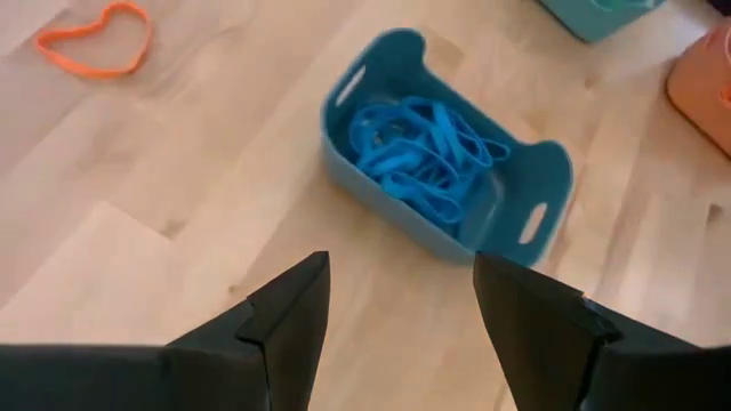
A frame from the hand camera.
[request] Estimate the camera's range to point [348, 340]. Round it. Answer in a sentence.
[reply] It's about 23 centimeters away.
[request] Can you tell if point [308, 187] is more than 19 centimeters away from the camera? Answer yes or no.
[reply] Yes
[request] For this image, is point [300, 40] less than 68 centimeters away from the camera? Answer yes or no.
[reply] Yes
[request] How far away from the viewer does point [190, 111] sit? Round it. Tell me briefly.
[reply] Maybe 24 centimeters.
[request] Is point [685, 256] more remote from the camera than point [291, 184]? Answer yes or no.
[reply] Yes
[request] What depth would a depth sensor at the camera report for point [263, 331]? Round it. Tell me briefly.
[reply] 6 centimeters.
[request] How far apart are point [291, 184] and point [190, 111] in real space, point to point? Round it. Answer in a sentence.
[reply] It comes to 8 centimeters.
